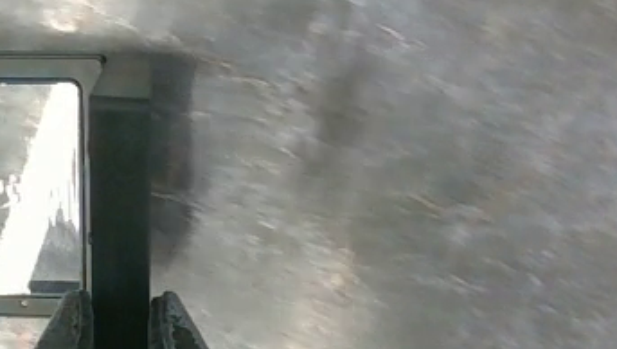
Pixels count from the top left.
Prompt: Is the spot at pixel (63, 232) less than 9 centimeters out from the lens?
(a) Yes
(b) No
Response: b

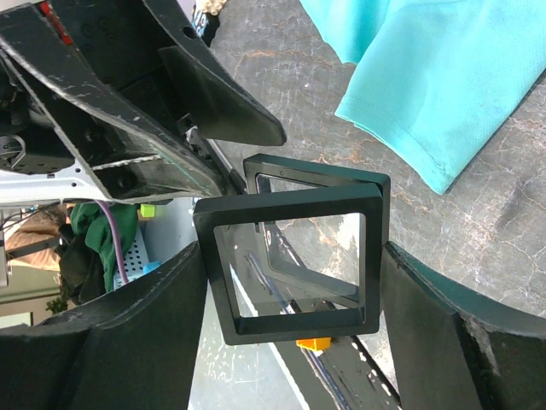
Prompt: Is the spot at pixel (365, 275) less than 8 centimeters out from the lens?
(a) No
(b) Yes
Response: a

